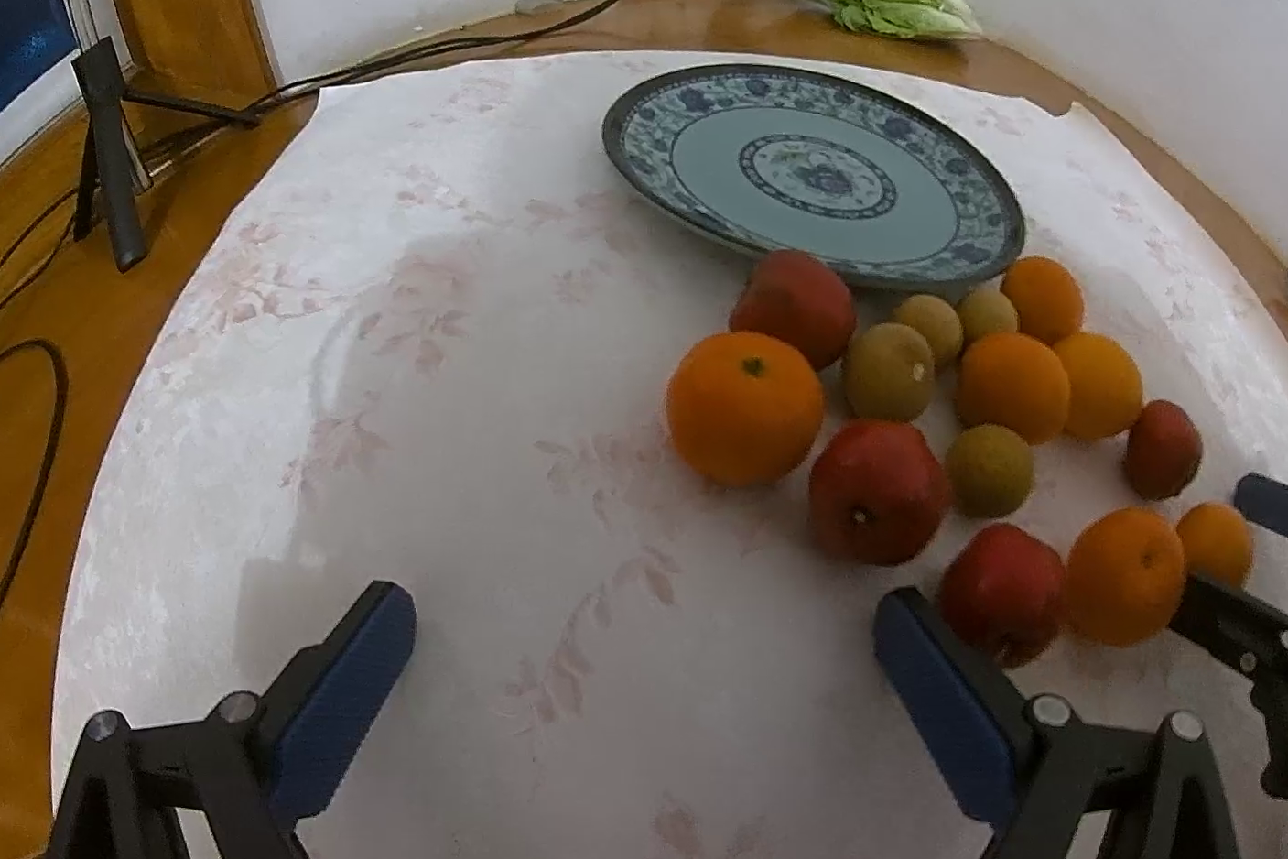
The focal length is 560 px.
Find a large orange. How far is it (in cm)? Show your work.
Location: (743, 403)
Edges: (673, 377), (814, 441)
Span in pixels = sqrt((814 - 673)^2 + (441 - 377)^2) = 155 px
Actual span ≈ 3.3 cm
Depth = focal length * actual span / span in pixels = 560 * 3.3 / 155 = 11.9 cm
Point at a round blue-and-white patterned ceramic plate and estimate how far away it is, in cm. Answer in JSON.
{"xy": [758, 155], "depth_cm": 21.3}
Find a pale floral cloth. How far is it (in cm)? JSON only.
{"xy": [642, 763], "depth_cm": 9.7}
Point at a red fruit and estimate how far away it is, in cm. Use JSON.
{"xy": [875, 490], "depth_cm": 10.3}
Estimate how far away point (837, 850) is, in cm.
8.5
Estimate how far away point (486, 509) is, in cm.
12.8
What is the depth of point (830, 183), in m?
0.204
